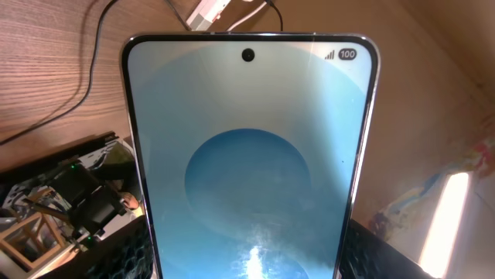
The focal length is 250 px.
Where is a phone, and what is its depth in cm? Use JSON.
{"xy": [250, 103], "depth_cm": 7.5}
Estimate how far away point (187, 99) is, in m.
0.074
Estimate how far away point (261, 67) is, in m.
0.071
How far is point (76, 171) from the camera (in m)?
0.468
